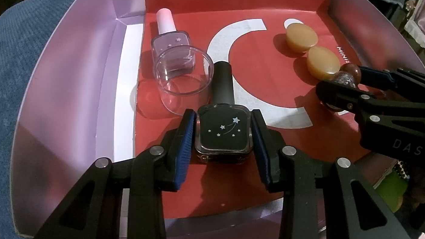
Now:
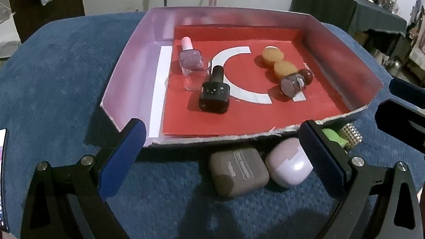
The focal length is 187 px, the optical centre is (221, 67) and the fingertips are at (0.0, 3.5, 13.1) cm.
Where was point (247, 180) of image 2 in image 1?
out of view
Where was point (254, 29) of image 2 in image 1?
out of view
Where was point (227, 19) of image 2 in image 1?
out of view
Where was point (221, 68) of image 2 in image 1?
[226, 66]
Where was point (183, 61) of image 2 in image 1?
[159, 55]
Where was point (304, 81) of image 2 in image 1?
[355, 84]
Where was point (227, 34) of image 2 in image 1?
[228, 1]
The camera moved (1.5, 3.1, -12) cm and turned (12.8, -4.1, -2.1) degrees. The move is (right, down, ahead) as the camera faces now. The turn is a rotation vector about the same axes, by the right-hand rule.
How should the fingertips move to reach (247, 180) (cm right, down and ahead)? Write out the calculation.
Match in image 1: out of view, so can't triangulate
Estimated depth ≈ 13.9 cm
Right of the camera ≈ 2.3 cm
Down from the camera ≈ 9.7 cm
Offset = (right, down, depth) − fingertips = (2.3, 9.7, 13.9) − (0.0, 3.5, 13.1) = (2.3, 6.2, 0.8) cm
Would closing now pinch that exact spot? no
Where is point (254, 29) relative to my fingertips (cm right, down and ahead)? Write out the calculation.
Match in image 1: out of view, so can't triangulate
Estimated depth ≈ 34.5 cm
Right of the camera ≈ 6.3 cm
Down from the camera ≈ -7.2 cm
Offset = (right, down, depth) − fingertips = (6.3, -7.2, 34.5) − (0.0, 3.5, 13.1) = (6.3, -10.7, 21.4) cm
Would closing now pinch that exact spot? no
